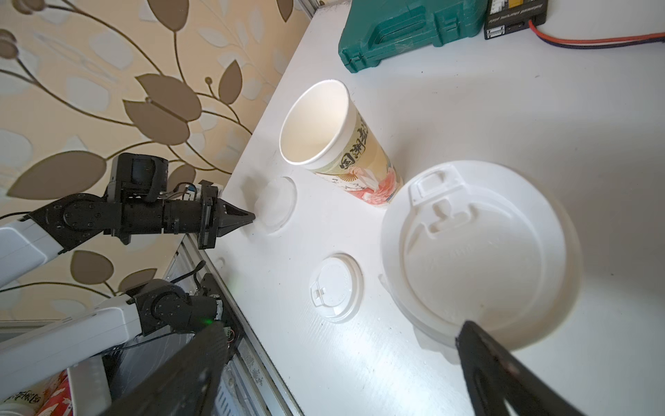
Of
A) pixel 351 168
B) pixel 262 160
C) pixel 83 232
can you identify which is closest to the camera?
pixel 351 168

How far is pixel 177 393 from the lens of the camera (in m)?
0.07

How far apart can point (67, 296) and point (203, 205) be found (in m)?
0.52

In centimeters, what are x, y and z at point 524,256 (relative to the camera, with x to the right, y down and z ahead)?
(7.8, 2.0, 9.8)

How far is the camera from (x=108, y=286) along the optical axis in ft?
2.08

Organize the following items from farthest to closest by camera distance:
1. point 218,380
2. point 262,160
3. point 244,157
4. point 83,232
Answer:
1. point 244,157
2. point 262,160
3. point 83,232
4. point 218,380

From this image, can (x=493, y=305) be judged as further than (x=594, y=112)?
No

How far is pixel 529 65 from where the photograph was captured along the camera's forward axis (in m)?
0.29

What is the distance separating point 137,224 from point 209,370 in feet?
1.24

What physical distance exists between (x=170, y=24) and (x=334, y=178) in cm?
59.3

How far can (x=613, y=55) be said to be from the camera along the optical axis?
0.809ft

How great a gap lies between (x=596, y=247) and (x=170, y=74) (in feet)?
2.62

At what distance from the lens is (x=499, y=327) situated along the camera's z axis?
9.6cm

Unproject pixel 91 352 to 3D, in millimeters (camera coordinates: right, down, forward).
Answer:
(-350, 196, 329)

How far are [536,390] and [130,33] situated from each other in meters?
0.76

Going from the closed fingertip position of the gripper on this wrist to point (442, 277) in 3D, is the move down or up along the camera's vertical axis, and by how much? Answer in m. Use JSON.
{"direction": "up", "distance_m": 0.017}

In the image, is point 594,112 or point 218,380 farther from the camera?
point 594,112

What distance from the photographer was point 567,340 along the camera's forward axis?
0.20 metres

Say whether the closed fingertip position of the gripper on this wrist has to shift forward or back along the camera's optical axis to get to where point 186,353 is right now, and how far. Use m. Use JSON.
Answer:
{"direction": "back", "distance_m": 0.019}

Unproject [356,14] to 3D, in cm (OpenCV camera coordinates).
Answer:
(3.5, -34.1, 44.9)

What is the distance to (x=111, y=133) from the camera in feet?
1.73

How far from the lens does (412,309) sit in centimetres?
11.5

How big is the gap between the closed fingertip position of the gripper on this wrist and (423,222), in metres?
0.07

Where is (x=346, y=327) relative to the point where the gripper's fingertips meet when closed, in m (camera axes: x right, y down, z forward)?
(0.011, 0.108, 0.225)

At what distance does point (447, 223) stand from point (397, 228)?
0.084 feet

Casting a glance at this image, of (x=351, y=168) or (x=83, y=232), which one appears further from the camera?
(x=83, y=232)

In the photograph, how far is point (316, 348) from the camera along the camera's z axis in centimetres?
33.7
